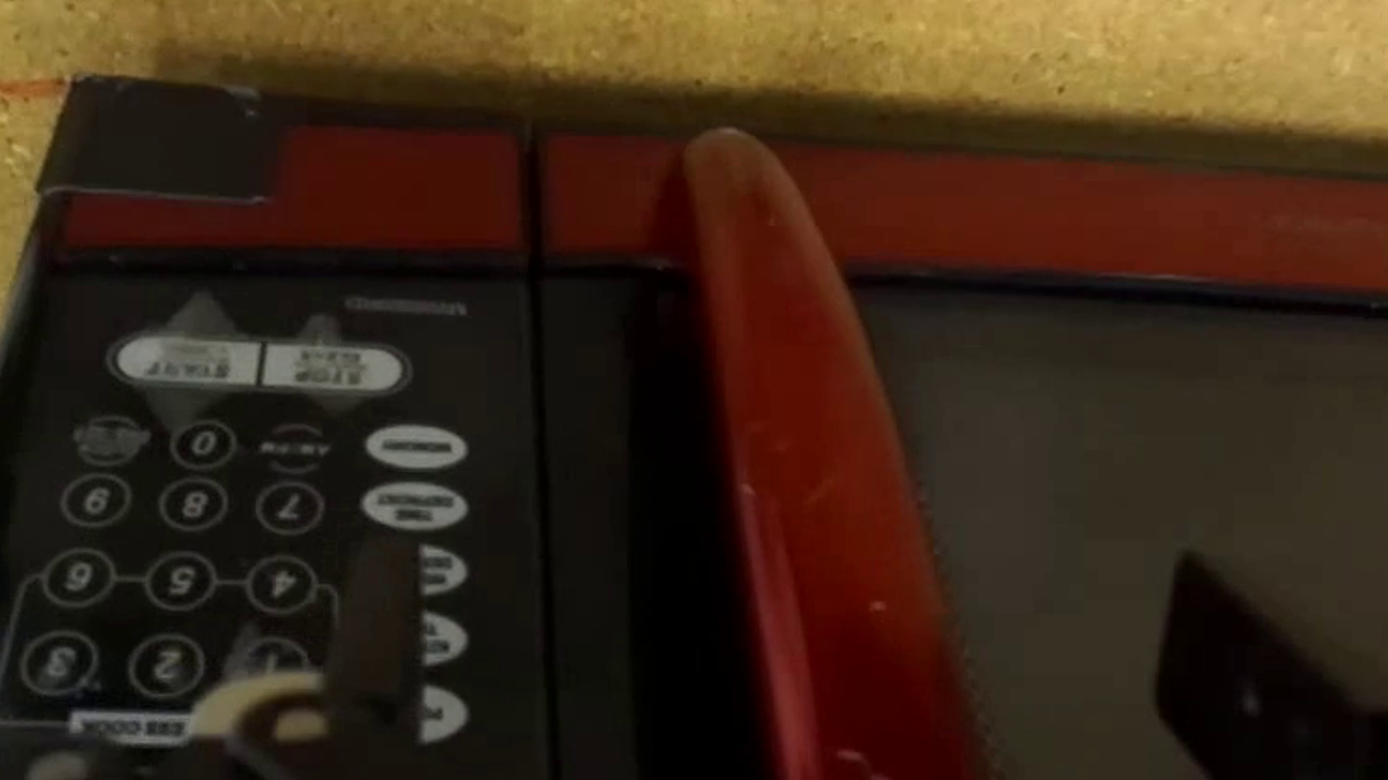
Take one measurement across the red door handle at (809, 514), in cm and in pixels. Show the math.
True size ≈ 2.5 cm
Edges: (736, 527), (916, 496)
Size in the image = √((916 − 736)² + (527 − 496)²) = 183 px
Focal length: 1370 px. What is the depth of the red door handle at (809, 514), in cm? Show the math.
Depth = focal length × true size / size in the image = 1370 × 2.5 / 183 = 18.7 cm
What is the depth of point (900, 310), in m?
0.276
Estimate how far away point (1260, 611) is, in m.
0.141
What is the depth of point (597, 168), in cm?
29.0
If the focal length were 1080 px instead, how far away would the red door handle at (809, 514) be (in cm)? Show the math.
Depth = focal length × true size / size in the image = 1080 × 2.5 / 183 = 14.8 cm
